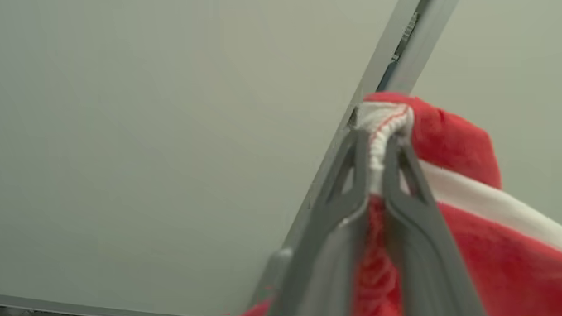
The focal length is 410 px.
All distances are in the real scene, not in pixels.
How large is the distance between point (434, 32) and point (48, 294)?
66.1 centimetres

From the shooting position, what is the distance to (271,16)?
51.2 cm

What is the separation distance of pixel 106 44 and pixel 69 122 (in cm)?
10.9

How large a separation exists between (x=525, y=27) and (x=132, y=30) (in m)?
0.545

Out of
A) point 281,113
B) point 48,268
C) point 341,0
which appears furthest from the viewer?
point 48,268

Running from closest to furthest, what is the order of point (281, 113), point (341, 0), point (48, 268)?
point (341, 0), point (281, 113), point (48, 268)

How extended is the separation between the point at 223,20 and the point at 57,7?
17.9cm

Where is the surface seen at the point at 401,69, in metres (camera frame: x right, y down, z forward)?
(0.173, -0.127, 0.558)

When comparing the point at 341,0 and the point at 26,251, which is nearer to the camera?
the point at 341,0

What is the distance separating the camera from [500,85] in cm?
57.9

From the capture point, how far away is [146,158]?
1.885ft

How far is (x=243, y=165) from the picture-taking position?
1.956 ft

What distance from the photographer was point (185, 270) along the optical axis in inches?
25.98

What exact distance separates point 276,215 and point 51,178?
0.968ft

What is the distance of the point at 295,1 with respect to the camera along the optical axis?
1.661 feet

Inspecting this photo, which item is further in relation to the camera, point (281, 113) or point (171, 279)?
point (171, 279)

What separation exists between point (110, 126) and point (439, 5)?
464 millimetres

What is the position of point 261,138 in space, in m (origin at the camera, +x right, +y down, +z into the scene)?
(-0.025, -0.028, 0.581)

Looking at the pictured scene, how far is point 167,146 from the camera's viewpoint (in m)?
0.571

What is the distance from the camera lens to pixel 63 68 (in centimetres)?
51.5

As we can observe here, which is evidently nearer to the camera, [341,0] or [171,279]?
[341,0]

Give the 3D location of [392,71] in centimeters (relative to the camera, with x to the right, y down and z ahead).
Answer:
(16.1, -12.5, 56.2)

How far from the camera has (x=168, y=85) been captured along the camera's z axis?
53.7 centimetres
